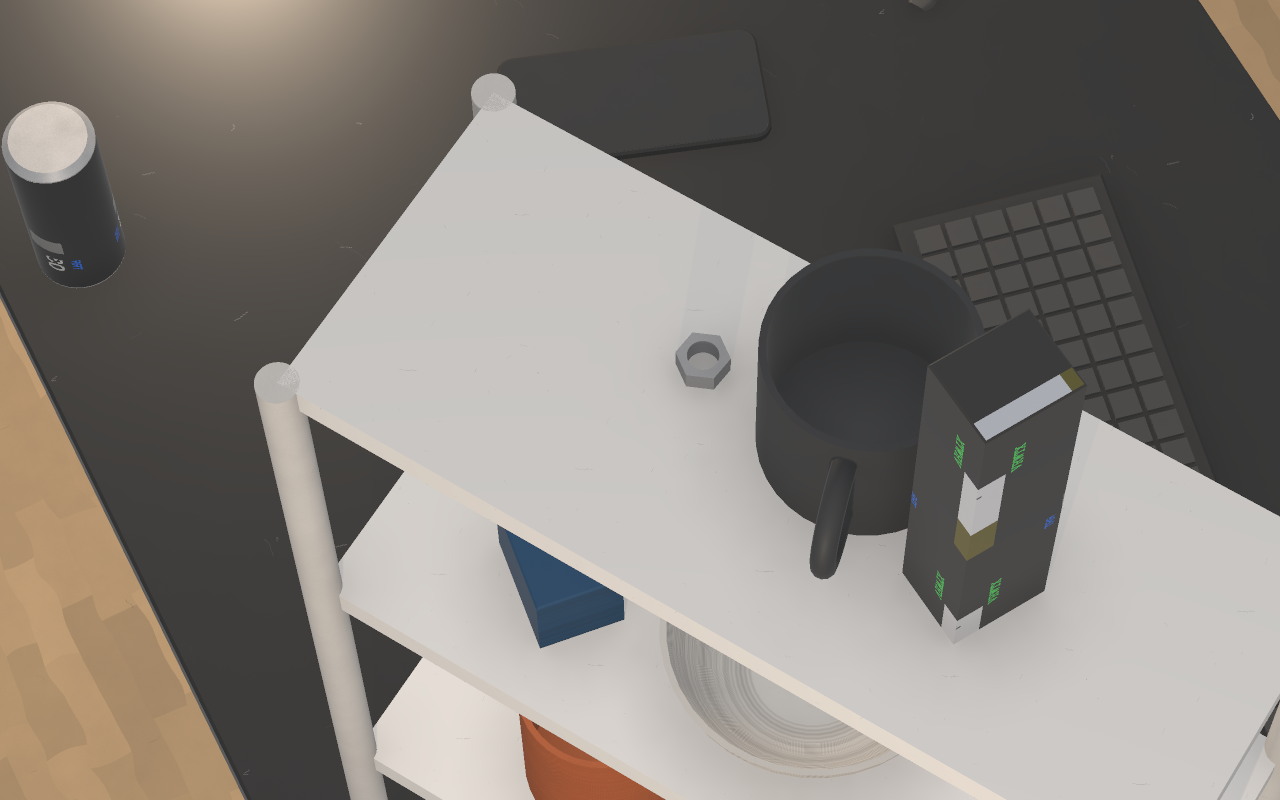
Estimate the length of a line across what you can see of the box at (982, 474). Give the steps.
Real size ≈ 5.5 cm
Opposite edges: (915, 466), (1066, 485)
Size in the image = √((1066 - 915)² + (485 - 466)²) = 152 px
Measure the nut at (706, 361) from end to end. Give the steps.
Real size ≈ 2.2 cm
Opposite edges: (675, 357), (730, 364)
Size in the image = √((730 - 675)² + (364 - 357)²) = 55 px
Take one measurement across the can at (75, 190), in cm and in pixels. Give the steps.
Real size ≈ 5.2 cm
Opposite edges: (21, 208), (108, 180)
Size in the image = √((108 - 21)² + (208 - 180)²) = 91 px
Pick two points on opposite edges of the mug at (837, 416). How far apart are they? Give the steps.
Real size ≈ 11.1 cm
Opposite edges: (799, 514), (902, 253)
Size in the image = √((902 - 799)² + (514 - 253)²) = 281 px
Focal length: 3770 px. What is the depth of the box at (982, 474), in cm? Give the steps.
Depth = focal length · real size / size in the image = 3770 · 5.5 / 152 = 136.4 cm
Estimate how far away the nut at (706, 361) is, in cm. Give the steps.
Depth = focal length · real size / size in the image = 3770 · 2.2 / 55 = 150.8 cm
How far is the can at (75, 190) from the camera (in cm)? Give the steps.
Depth = focal length · real size / size in the image = 3770 · 5.2 / 91 = 215.4 cm
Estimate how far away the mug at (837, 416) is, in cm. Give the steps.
Depth = focal length · real size / size in the image = 3770 · 11.1 / 281 = 148.9 cm
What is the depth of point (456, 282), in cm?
152.4
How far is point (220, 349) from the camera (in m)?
2.21
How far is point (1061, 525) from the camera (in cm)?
147.3
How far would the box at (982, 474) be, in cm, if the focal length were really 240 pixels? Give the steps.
Depth = focal length · real size / size in the image = 240 · 5.5 / 152 = 8.7 cm
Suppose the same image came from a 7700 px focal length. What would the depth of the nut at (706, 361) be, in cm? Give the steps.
Depth = focal length · real size / size in the image = 7700 · 2.2 / 55 = 308.0 cm
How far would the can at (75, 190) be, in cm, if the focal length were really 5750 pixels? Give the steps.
Depth = focal length · real size / size in the image = 5750 · 5.2 / 91 = 328.6 cm
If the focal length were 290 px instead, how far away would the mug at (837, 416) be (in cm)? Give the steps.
Depth = focal length · real size / size in the image = 290 · 11.1 / 281 = 11.5 cm
